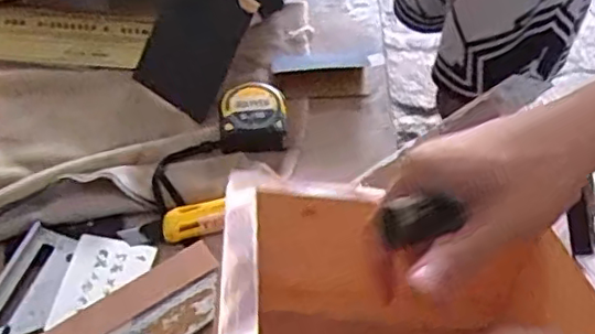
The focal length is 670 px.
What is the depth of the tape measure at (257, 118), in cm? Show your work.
Edge pixels: (252, 81), (252, 154)
Actual size ≈ 7.2 cm
Apparent size = 154 − 81 = 73 px
Depth = focal length × actual size ÷ apparent size = 670 × 7.2 ÷ 73 = 66.1 cm
